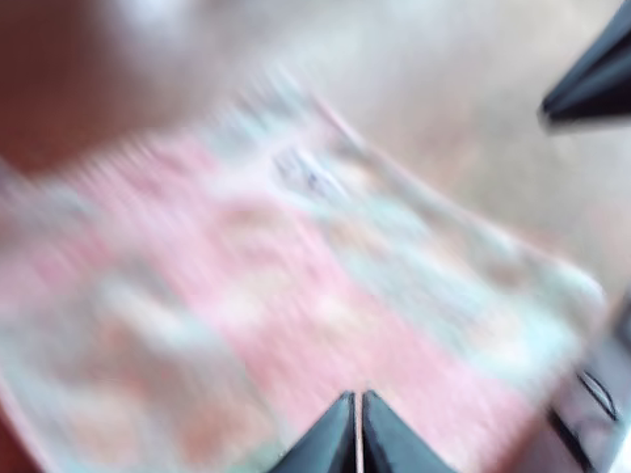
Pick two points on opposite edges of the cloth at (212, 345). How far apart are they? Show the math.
True span ≈ 26.1 cm
Opposite edges: (11, 423), (506, 234)
Apparent span = √((506 - 11)² + (423 - 234)²) = 530 px
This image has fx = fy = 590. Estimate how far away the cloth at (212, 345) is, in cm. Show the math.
Distance from the camera = focal length × true span / apparent span = 590 × 26.1 / 530 = 29.1 cm
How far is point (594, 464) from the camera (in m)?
0.27
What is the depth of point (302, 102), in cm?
37.2
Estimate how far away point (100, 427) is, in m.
0.23
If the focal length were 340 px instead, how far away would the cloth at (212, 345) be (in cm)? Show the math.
Distance from the camera = focal length × true span / apparent span = 340 × 26.1 / 530 = 16.7 cm
